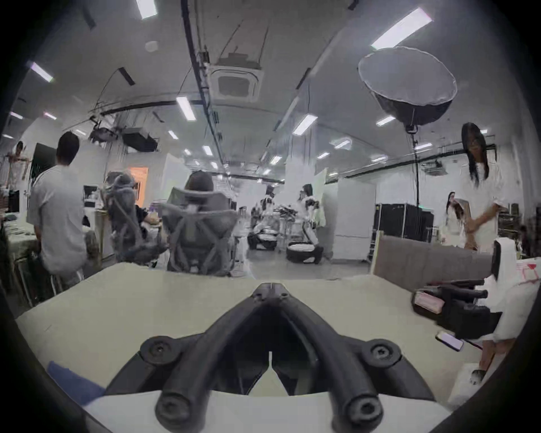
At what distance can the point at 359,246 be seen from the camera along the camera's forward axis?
311.5cm

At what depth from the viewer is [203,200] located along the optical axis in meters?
0.840

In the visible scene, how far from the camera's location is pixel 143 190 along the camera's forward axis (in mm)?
5196

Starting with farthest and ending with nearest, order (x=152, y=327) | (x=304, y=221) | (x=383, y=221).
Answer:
(x=383, y=221) → (x=304, y=221) → (x=152, y=327)

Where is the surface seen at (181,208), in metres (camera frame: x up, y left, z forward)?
(0.046, 0.493, 0.792)

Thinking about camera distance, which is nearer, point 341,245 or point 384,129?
point 341,245

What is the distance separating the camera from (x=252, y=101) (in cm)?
285.6

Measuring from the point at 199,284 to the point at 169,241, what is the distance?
0.406 meters

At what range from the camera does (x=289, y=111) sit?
171.21 inches

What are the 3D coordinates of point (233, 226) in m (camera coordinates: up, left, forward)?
(-0.060, 0.233, 0.971)

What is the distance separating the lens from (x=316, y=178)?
413.4cm

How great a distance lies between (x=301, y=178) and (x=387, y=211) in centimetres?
337.0

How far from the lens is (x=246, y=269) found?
235.0cm

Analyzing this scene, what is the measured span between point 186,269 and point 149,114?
7417 mm

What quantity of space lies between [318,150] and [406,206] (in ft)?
15.330

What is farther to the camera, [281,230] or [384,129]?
[384,129]

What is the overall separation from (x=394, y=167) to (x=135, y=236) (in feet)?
27.907

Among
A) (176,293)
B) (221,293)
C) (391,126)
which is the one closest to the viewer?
(176,293)

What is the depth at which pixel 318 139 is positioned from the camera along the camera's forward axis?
6464 millimetres

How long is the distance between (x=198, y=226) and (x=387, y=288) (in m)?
1.292

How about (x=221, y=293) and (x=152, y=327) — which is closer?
(x=152, y=327)

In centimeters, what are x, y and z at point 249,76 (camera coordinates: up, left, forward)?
(245.8, 38.0, 207.7)

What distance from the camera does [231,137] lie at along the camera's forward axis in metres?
7.111
